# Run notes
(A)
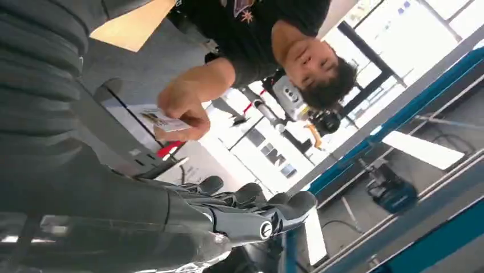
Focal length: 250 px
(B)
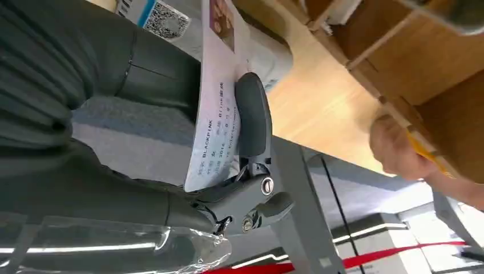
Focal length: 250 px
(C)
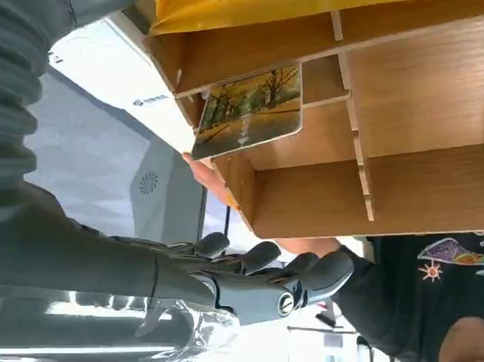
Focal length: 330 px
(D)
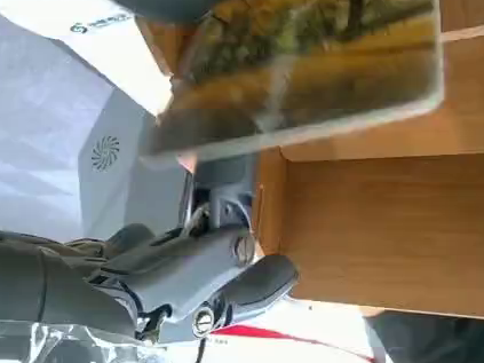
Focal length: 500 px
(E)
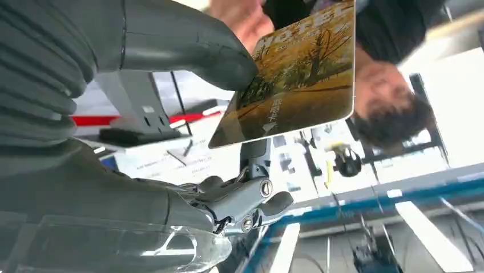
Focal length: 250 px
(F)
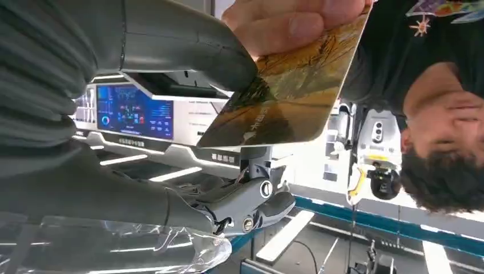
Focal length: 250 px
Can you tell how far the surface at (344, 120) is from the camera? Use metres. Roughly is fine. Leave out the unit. 1.7
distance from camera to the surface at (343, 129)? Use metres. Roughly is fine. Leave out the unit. 1.7
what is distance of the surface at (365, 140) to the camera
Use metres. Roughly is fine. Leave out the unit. 1.6
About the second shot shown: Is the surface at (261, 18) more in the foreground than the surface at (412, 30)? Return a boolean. false
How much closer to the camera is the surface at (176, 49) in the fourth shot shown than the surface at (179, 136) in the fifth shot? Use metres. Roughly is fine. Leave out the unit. 1.1
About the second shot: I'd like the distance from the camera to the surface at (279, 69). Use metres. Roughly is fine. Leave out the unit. 0.2
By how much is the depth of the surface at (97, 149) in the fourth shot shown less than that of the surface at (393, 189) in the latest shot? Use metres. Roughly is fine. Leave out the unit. 0.3
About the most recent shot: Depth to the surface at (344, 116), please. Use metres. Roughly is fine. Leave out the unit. 1.7
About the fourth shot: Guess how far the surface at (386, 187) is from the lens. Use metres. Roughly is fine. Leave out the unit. 0.2
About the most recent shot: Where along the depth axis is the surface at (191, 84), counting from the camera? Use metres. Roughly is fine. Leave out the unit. 1.1
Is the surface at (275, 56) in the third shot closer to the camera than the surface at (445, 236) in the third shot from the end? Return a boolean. true
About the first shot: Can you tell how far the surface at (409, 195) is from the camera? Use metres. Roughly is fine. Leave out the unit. 1.8
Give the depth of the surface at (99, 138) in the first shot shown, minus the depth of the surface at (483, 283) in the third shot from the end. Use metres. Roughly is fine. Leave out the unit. 0.9
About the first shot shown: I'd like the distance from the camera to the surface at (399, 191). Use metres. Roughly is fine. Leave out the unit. 1.8
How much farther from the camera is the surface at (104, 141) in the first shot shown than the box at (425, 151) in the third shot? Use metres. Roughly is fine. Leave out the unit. 0.9
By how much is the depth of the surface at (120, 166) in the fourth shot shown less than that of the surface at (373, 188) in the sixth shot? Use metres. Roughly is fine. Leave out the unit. 0.5
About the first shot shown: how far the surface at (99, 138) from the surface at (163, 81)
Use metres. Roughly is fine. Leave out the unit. 2.0
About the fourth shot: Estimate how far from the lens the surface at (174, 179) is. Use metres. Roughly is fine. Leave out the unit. 1.3
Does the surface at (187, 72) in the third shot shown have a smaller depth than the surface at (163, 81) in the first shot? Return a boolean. true
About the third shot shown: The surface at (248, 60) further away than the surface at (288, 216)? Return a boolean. false
